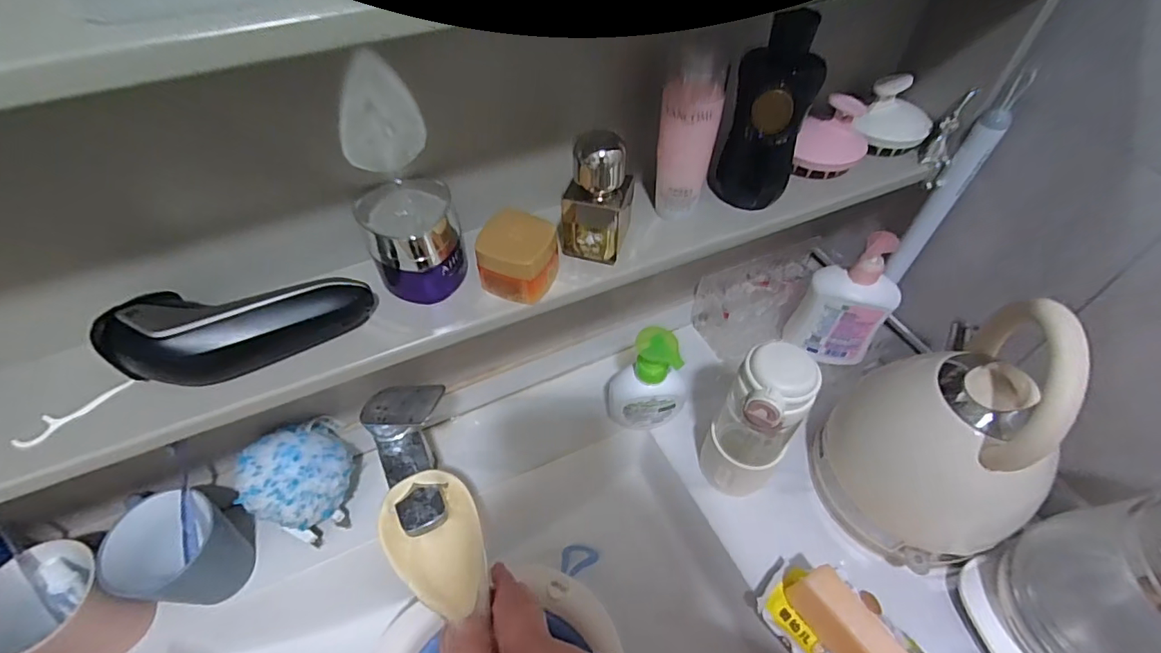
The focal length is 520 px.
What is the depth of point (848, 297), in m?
0.574
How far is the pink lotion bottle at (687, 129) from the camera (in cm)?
39.9
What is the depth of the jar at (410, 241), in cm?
38.6
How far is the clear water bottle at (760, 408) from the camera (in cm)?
50.9
